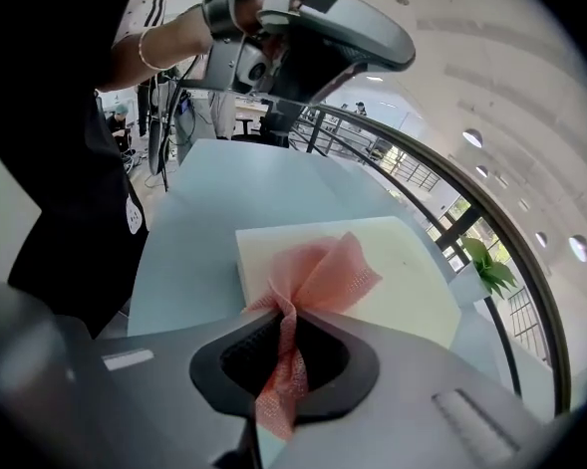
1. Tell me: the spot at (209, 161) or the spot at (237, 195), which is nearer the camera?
the spot at (237, 195)
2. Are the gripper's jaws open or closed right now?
Closed on the pink fabric.
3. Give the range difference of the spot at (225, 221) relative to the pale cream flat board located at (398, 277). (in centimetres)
5.6cm
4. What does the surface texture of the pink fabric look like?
It has a fine, mesh-like texture, a bit like netting or gauze.
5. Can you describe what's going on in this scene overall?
A gripper is holding a piece of pink fabric over a pale cream slab on a light blue table. A person in dark clothing stands to the left, with a hand on another grey device. Behind them is a bright, open indoor space with a dark railing, ceiling lights and a green plant.
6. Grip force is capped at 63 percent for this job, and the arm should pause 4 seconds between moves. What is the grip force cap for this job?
The grip force is capped at 63 percent.
